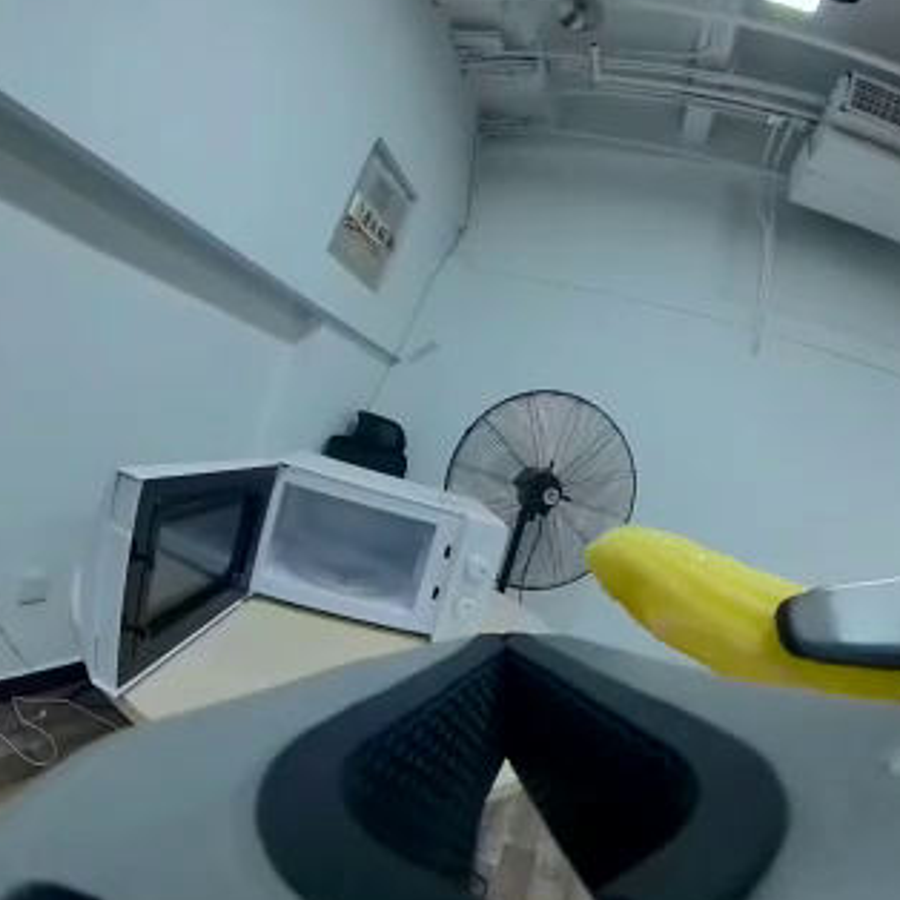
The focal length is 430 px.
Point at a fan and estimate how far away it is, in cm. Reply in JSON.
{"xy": [548, 462], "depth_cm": 171.1}
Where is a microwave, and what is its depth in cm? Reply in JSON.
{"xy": [319, 534], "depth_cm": 95.8}
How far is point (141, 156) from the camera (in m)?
0.760
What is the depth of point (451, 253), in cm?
241.6
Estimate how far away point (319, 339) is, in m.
1.731
